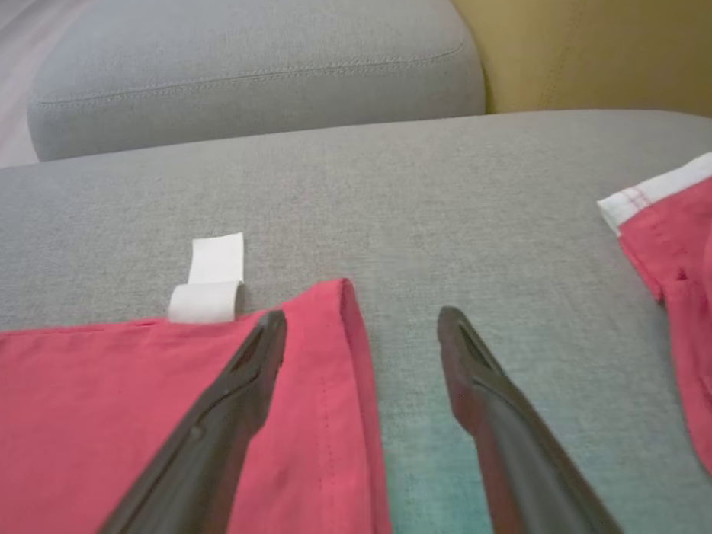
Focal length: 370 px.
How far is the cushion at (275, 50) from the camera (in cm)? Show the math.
Actual size ≈ 50.4 cm
Edges: (35, 77), (467, 30)
Size in the image = sqrt((467 - 35)^2 + (77 - 30)^2) = 435 px
Depth = focal length * actual size / size in the image = 370 * 50.4 / 435 = 42.9 cm
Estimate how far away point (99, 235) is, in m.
0.200
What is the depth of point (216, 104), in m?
0.402
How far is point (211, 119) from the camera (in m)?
0.408
